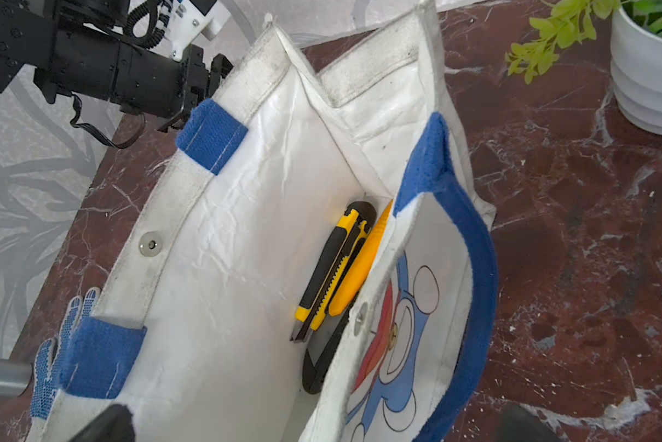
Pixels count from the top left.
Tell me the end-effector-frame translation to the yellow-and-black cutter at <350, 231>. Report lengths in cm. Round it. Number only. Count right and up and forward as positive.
+4, -11, +28
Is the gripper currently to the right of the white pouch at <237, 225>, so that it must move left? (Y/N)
Y
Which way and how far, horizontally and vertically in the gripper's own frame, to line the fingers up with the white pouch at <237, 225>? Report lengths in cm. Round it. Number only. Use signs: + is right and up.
-6, -5
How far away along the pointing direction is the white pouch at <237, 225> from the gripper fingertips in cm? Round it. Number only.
19
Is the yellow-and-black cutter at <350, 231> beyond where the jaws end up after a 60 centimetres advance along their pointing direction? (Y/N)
N
